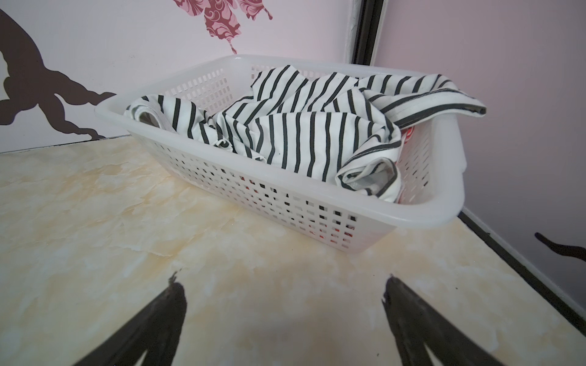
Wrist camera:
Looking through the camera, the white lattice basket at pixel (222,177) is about 19.9 centimeters away.
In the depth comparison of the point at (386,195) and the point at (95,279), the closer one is the point at (386,195).
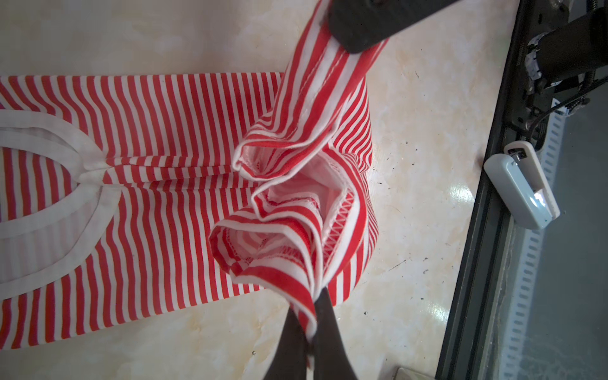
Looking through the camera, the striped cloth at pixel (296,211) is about 8.7 centimeters away.
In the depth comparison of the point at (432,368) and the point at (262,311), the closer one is the point at (262,311).
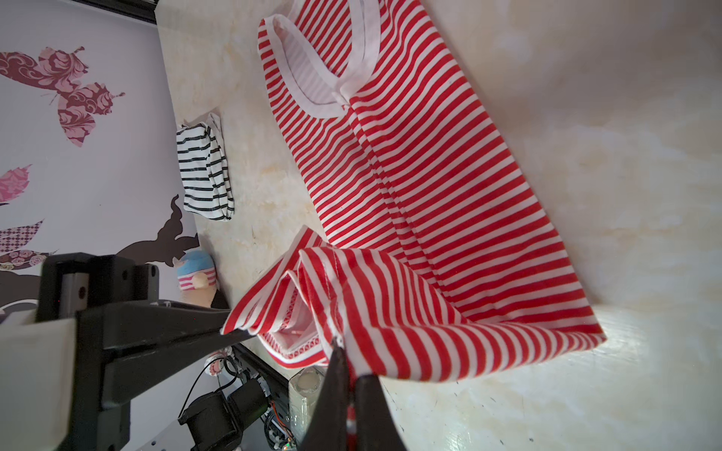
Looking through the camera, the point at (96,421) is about 12.3 centimeters away.
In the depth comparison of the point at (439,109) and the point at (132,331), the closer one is the point at (132,331).
